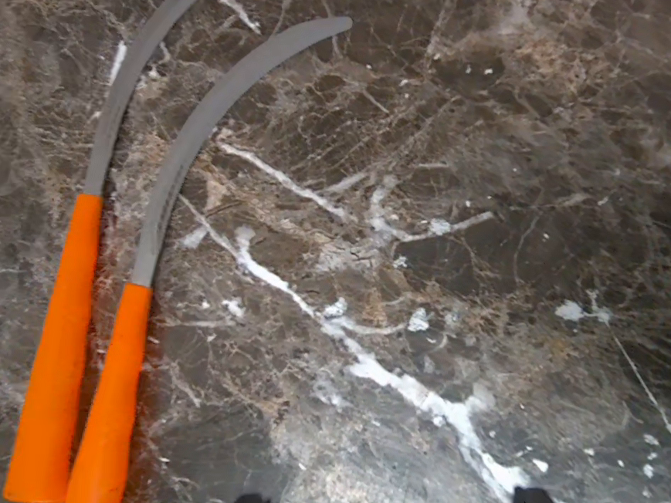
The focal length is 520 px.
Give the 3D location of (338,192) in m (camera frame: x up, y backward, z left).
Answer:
(0.027, -0.248, -0.003)

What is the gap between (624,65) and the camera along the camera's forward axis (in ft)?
0.670

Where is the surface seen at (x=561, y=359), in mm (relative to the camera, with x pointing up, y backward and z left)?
(-40, -202, -92)

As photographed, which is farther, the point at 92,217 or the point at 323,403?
the point at 92,217

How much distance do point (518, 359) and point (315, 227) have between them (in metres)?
0.108

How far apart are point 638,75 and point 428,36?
9.4 centimetres

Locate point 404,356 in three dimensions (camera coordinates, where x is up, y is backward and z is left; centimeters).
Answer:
(-4.2, -22.7, -3.2)

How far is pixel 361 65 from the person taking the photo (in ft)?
0.825

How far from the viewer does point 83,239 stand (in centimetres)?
29.4

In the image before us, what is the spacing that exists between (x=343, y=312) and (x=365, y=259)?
0.024m

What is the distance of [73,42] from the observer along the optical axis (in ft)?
1.081

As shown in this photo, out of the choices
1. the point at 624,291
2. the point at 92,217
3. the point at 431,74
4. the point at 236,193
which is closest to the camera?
the point at 624,291

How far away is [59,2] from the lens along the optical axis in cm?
33.9

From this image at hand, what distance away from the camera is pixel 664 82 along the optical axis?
0.197 meters

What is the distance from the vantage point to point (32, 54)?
341 mm

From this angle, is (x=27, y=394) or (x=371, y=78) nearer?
(x=371, y=78)

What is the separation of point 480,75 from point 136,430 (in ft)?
0.765

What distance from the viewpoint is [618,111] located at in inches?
8.00

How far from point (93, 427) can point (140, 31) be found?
20.1 cm

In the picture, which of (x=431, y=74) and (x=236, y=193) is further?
(x=236, y=193)

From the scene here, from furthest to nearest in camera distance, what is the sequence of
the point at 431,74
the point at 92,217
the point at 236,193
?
the point at 92,217
the point at 236,193
the point at 431,74

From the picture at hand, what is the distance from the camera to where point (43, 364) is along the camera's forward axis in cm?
28.1

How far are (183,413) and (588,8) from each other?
0.258 meters
